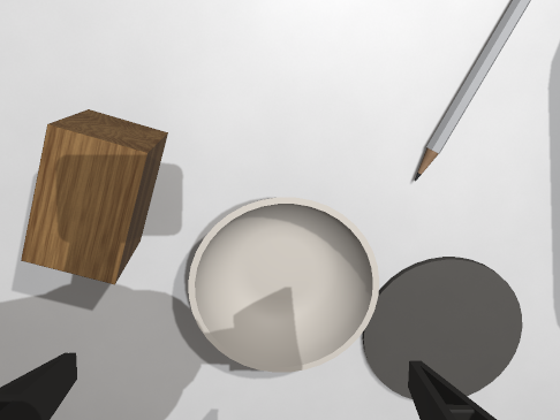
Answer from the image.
**Depth estimate for the block seen at [92, 195], please. In metres, please.**
about 0.206 m

**What is the Euclidean distance between the bowl seen at [284, 284] and the block seen at [92, 195]? In metres, please.**
about 0.110 m

**0.11 m: is the bowl seen at [284, 284] farther than that from the camera? Yes or no?**
yes

**In this picture, how far from the camera is the coaster seen at [444, 325]? In metres, please.**
about 0.285 m

**how far away is the point at [100, 54] from the camera in this shot
In metres, please.**
about 0.241 m

**How long would a straight line from the coaster seen at [444, 325] to the pencil seen at [494, 46] be? In metres, please.**
about 0.143 m

**So how far away from us is the pencil seen at [494, 46] in this picture? In metres, please.**
about 0.242 m

**If you measured straight from the point at [29, 349] to the point at [32, 153] with a ruler, what would you get? In metres, please.**
about 0.106 m

